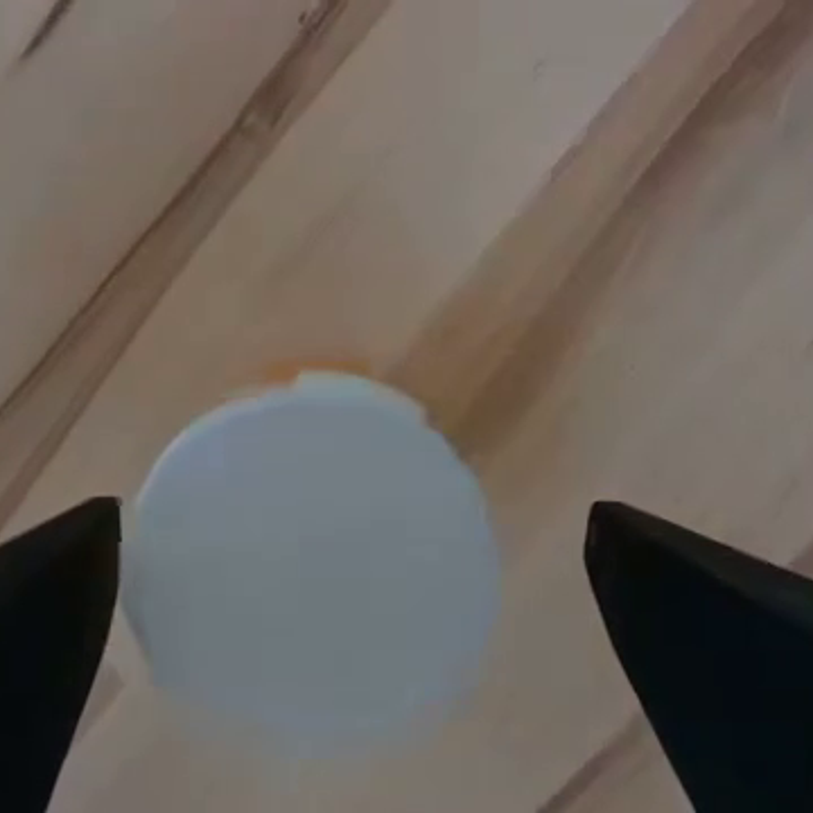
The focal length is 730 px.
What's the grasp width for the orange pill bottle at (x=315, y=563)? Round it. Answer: 2 inches
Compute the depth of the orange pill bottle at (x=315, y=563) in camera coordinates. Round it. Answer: 3 inches
